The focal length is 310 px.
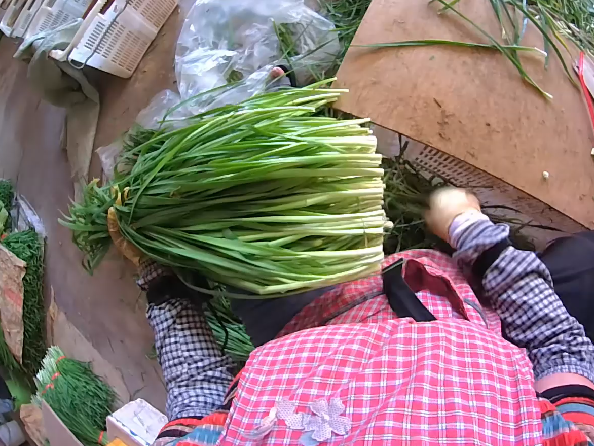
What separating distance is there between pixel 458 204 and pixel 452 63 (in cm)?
23.0

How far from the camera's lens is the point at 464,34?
15.37 inches

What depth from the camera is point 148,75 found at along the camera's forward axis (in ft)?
3.364

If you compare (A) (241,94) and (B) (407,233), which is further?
(A) (241,94)

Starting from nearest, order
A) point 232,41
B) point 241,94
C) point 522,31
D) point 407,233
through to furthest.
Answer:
point 522,31, point 407,233, point 241,94, point 232,41

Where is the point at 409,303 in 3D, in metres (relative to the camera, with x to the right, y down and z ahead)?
(0.115, 0.084, 0.301)

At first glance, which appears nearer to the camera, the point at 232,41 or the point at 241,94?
the point at 241,94

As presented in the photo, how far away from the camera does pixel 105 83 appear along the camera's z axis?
1055mm

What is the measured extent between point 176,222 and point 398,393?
0.312m

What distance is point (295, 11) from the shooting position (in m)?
0.749

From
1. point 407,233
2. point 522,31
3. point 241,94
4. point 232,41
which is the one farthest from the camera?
point 232,41

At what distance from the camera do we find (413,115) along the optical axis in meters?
0.424

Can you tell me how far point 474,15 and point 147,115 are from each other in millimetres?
944

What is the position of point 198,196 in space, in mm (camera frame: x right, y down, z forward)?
(-112, -30, 340)

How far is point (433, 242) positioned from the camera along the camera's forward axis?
62.4 centimetres

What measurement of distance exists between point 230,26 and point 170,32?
29.4 centimetres

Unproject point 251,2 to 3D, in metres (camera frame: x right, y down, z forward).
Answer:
(-0.166, -0.684, 0.792)

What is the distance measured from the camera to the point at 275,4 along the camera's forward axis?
0.772m

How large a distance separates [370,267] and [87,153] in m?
1.280

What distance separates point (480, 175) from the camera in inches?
19.98

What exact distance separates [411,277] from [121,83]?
1.282 m

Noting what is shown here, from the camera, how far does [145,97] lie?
1032 millimetres
